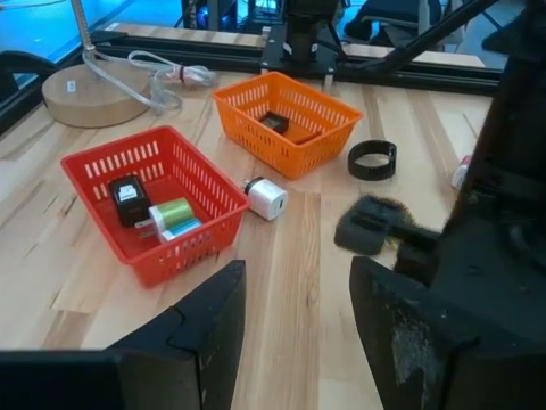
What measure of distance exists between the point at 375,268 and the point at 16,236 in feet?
1.183

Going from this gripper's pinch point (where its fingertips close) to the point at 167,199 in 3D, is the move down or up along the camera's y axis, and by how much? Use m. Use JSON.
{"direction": "up", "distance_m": 0.025}

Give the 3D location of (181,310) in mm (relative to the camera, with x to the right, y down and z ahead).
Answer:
(-18, 20, 71)

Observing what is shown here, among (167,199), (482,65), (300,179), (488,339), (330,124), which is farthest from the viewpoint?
(482,65)

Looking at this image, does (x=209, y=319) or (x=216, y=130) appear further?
(x=216, y=130)

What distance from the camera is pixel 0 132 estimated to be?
45.6cm

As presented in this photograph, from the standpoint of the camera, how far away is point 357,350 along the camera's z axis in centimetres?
27.8

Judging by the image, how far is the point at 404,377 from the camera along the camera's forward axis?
75 mm

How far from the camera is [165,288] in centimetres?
30.8

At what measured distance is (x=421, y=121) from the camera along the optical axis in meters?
0.541

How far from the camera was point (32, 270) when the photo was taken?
31.2 cm

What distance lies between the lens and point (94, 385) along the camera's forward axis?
0.114 feet

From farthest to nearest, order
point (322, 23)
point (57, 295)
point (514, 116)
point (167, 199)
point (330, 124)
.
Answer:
point (322, 23) > point (330, 124) > point (167, 199) > point (57, 295) > point (514, 116)

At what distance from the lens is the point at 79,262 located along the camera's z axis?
0.321 metres

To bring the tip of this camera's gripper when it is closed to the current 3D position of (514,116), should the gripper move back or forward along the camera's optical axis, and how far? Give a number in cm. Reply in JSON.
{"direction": "forward", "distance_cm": 5.8}

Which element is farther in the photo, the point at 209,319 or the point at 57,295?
the point at 57,295

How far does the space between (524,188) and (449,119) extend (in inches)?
16.65

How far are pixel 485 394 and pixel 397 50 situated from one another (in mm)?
647

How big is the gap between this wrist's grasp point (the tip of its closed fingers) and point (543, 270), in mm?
119

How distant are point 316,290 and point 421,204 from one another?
0.559 feet

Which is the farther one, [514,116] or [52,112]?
[52,112]

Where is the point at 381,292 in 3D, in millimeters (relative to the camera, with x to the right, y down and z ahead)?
(25, 20, 84)

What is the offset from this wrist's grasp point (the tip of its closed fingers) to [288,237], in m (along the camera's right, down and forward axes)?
(0.006, 0.011, 0.249)

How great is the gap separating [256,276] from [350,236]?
11.2 centimetres

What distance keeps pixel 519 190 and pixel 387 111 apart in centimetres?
41.0

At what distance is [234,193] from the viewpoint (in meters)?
0.318

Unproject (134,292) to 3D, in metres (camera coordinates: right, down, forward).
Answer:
(-0.115, 0.072, 0.303)
